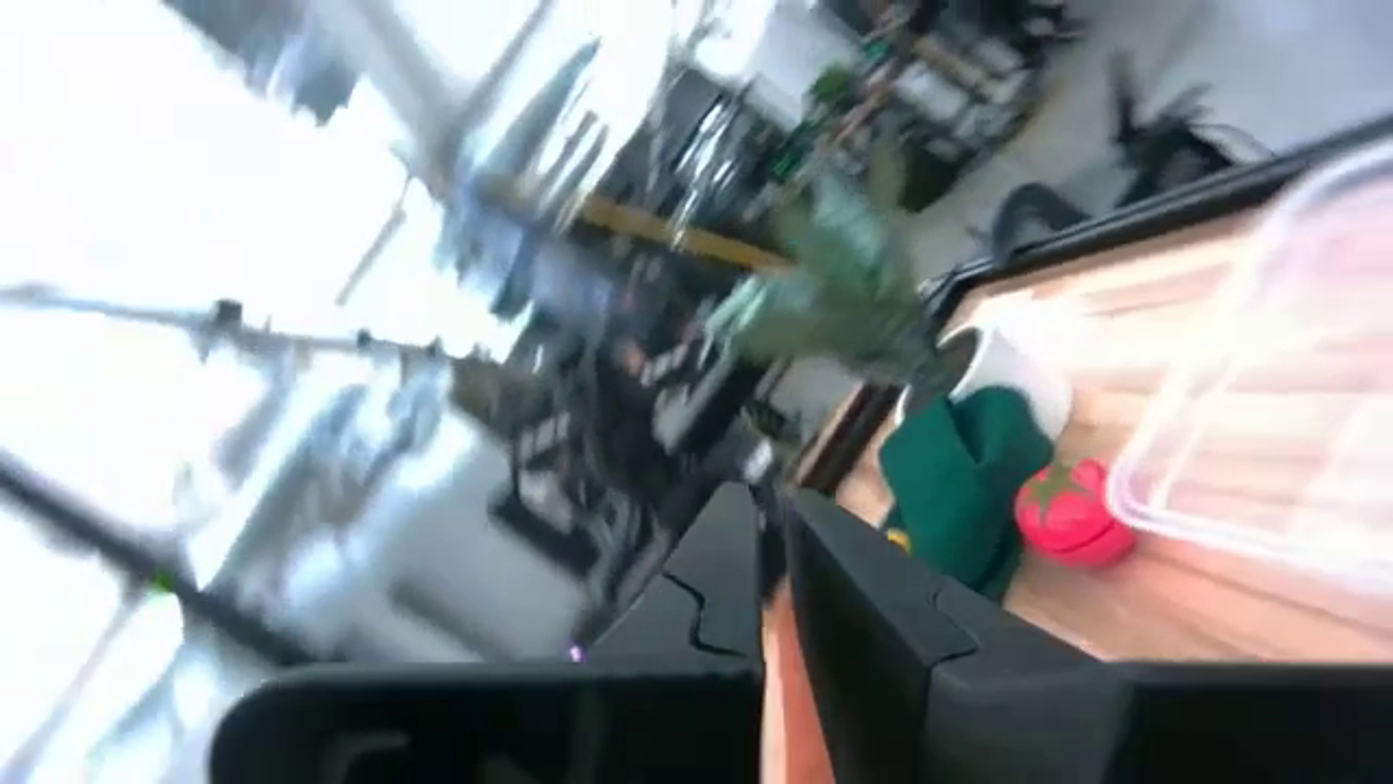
[request] What gripper opening do I need for the red toy fruit at <1071, 530>? Tell me briefly.
[reply] 0.040 metres wide.
[request] What is the depth value of the red toy fruit at <1071, 530>? Tell me briefly.
[reply] 0.345 metres.
